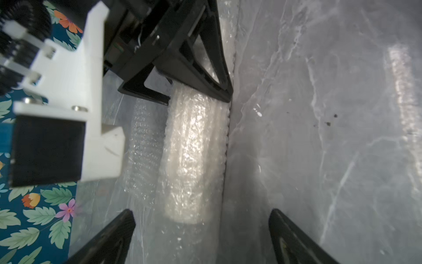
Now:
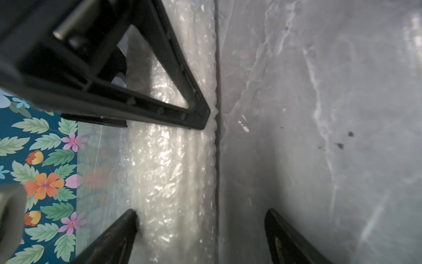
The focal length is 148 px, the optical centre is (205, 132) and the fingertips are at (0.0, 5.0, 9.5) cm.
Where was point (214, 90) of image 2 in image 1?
[237, 83]
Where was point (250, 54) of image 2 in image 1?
[266, 59]
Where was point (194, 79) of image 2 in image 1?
[227, 69]
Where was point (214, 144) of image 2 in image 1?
[228, 126]
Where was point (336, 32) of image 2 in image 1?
[329, 48]
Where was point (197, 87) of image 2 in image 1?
[228, 74]
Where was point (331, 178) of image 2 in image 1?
[322, 146]
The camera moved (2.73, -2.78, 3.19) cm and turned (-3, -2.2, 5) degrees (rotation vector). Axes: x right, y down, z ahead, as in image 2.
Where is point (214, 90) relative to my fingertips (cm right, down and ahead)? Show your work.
In image 1: (237, 83)
Lens distortion: small
With the camera's turn undone = (237, 83) rotated by (3, 2.2, -5) degrees = (239, 71)
Parallax in x = 239 - 214 = 25 px
Pixels from centre = 239 - 205 = 34 px
Depth = (focal length * move right - pixels from centre * move ahead) / parallax = (148 * 2.73 - 34 * 3.19) / 25 = (404.04 - 108.46) / 25 = 295.58 / 25 = 11.8 cm
Right of the camera: about 0.8 cm
Down from the camera: about -3.2 cm
Offset = (right, down, depth) - fingertips = (0.8, -3.2, 11.8) - (0.0, 5.0, 9.5) = (0.8, -8.2, 2.3) cm
Is that point where the fingertips would close? no
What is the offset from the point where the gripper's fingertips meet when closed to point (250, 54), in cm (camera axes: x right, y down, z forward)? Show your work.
In image 1: (266, 59)
Lens distortion: small
With the camera's turn undone = (266, 59) rotated by (3, 2.2, -5) degrees = (267, 42)
Parallax in x = 267 - 250 = 17 px
Pixels from centre = 267 - 205 = 62 px
Depth = (focal length * move right - pixels from centre * move ahead) / parallax = (148 * 2.73 - 62 * 3.19) / 17 = (404.04 - 197.78) / 17 = 206.26 / 17 = 12.1 cm
Right of the camera: about 3.7 cm
Down from the camera: about -6.0 cm
Offset = (right, down, depth) - fingertips = (3.7, -6.0, 12.1) - (0.0, 5.0, 9.5) = (3.7, -11.0, 2.6) cm
Is that point where the fingertips would close? no
